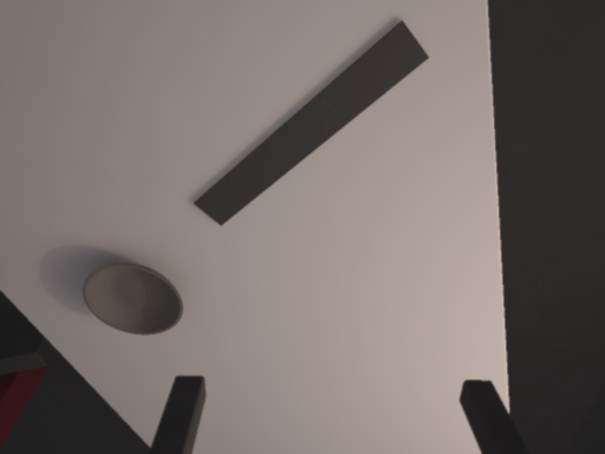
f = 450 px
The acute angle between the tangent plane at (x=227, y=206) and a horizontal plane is 0°.
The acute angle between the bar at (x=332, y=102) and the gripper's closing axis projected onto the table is 44°.
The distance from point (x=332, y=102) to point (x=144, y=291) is 0.282 metres.
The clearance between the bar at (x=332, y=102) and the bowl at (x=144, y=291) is 0.079 metres.
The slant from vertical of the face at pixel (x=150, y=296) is 90°.
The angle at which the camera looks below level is 54°.
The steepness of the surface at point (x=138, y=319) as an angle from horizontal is 43°.
